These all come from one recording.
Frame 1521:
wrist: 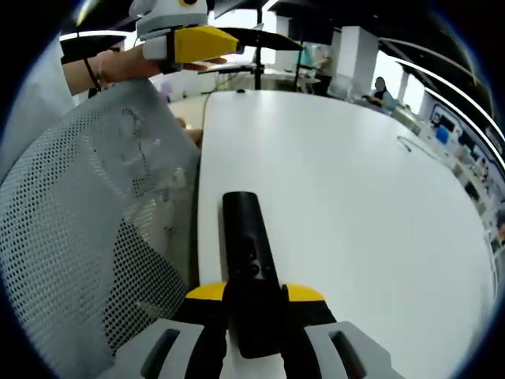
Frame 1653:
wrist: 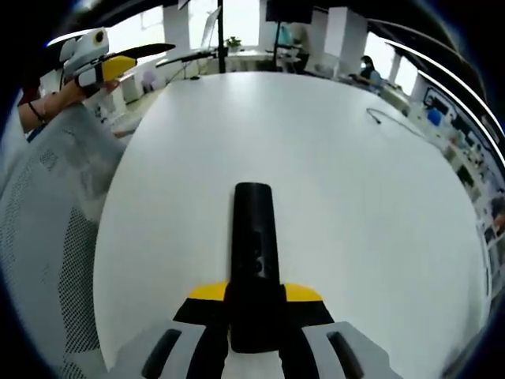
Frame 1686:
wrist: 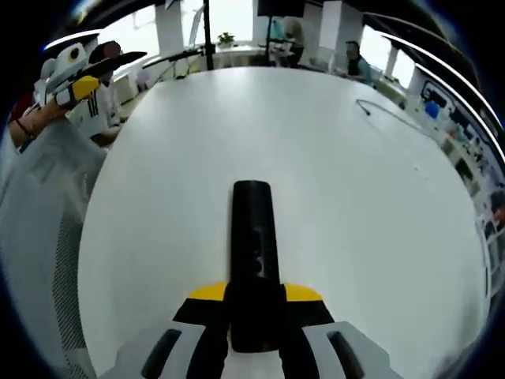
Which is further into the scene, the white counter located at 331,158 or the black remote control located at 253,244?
the white counter

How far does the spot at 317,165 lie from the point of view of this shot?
7.8 inches

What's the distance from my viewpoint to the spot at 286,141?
8.8 inches

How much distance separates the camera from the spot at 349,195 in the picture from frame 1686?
6.9 inches

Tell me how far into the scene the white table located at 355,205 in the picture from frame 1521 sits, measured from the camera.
7.3 inches

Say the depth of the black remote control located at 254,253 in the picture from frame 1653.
4.6 inches

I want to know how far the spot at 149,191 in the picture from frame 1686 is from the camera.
6.7 inches

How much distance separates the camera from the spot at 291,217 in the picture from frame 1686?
6.2 inches

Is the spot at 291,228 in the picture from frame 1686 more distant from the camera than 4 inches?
yes

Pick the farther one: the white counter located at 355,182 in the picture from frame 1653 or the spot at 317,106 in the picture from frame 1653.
the spot at 317,106 in the picture from frame 1653

